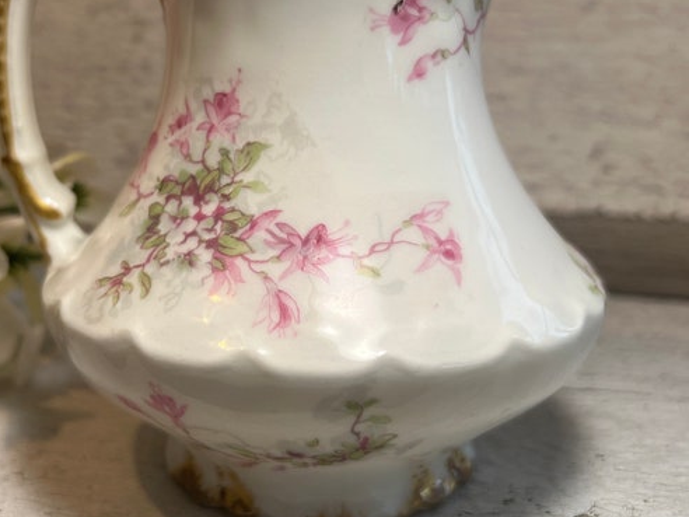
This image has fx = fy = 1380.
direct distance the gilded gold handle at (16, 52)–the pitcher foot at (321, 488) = 11 centimetres.
